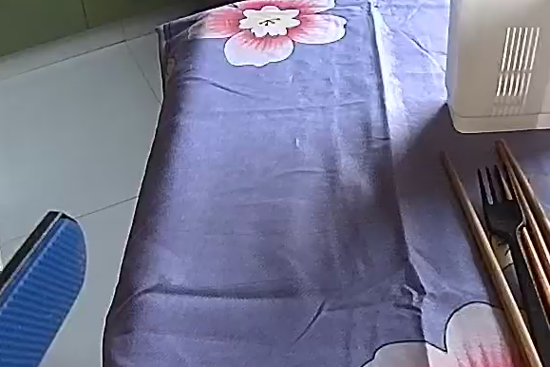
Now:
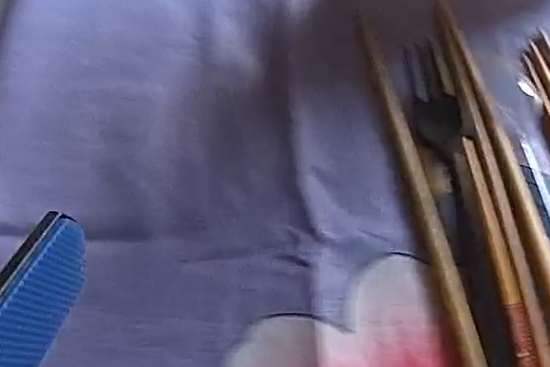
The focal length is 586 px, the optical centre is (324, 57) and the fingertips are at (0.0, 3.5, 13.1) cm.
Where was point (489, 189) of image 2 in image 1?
[540, 258]
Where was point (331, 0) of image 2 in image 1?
[422, 143]
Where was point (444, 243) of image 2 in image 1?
[510, 295]
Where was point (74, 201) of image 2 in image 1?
[240, 273]
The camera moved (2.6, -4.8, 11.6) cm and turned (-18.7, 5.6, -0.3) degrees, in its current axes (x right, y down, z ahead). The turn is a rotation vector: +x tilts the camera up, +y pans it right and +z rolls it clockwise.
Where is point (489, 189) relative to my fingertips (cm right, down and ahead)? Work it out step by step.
In image 1: (540, 258)
Lens distortion: too large to triangulate
Estimated depth: about 25.6 cm
Right of the camera: about 7.5 cm
Down from the camera: about 6.0 cm
From the fingertips = (right, down, depth) - fingertips = (7.5, 6.0, 25.6) - (0.0, 3.5, 13.1) = (7.5, 2.5, 12.5) cm
Would the fingertips close on that exact spot? no
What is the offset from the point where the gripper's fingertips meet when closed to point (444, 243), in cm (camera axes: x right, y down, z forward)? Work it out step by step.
In image 1: (510, 295)
Lens distortion: too large to triangulate
Estimated depth: about 23.9 cm
Right of the camera: about 5.1 cm
Down from the camera: about 8.0 cm
From the fingertips = (right, down, depth) - fingertips = (5.1, 8.0, 23.9) - (0.0, 3.5, 13.1) = (5.1, 4.5, 10.8) cm
Would the fingertips close on that exact spot? no
